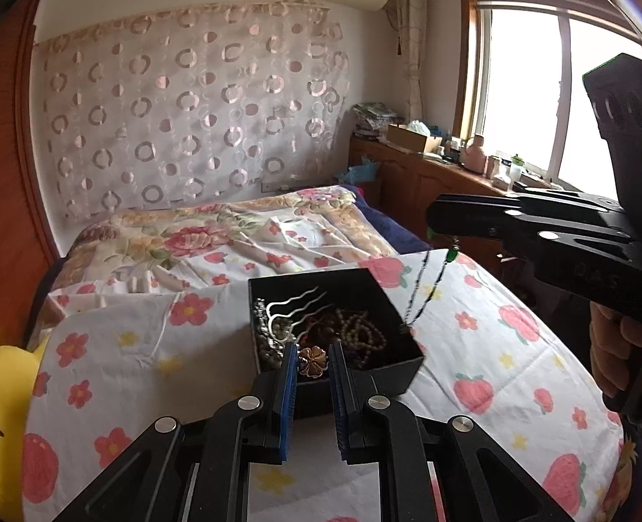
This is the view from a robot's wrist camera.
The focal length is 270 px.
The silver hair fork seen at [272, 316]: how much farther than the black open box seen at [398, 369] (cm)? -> 5 cm
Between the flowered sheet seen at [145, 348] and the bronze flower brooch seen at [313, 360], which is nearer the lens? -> the bronze flower brooch
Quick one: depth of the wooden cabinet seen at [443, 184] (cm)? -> 144 cm
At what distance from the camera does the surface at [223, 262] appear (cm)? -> 84 cm
